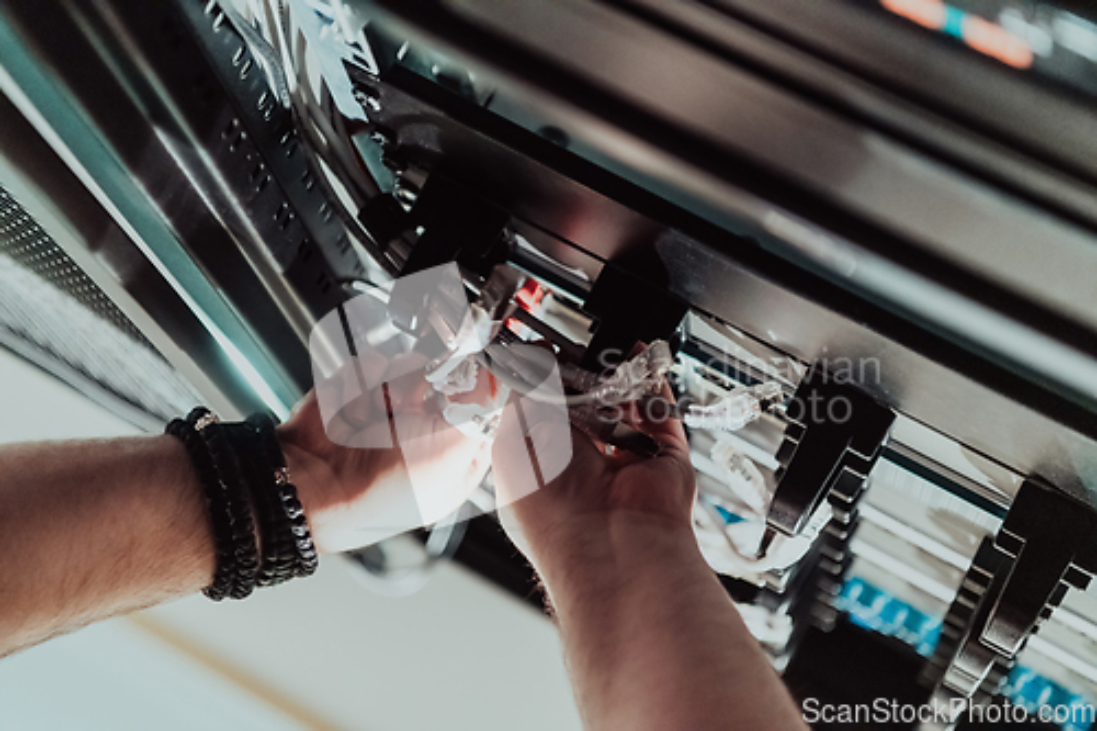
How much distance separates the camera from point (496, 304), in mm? Point (496, 304) sits about 347 mm away.
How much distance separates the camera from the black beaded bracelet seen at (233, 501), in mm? The black beaded bracelet seen at (233, 501) sits about 399 mm away.
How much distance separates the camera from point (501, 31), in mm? Point (501, 31) sits about 316 mm away.
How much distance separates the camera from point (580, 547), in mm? Point (580, 547) sits about 379 mm away.
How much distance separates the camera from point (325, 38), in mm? Point (325, 38) sits about 337 mm away.
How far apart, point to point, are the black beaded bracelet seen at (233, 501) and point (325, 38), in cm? Roughly 16.9 cm in a straight line.
